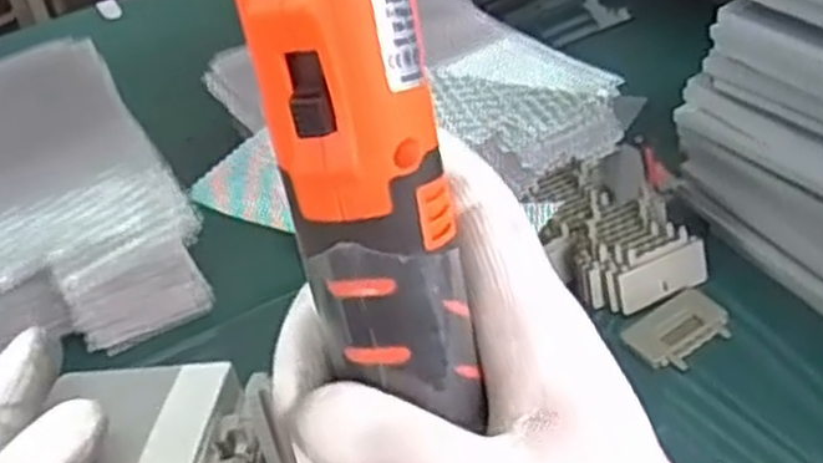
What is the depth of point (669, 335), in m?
0.76
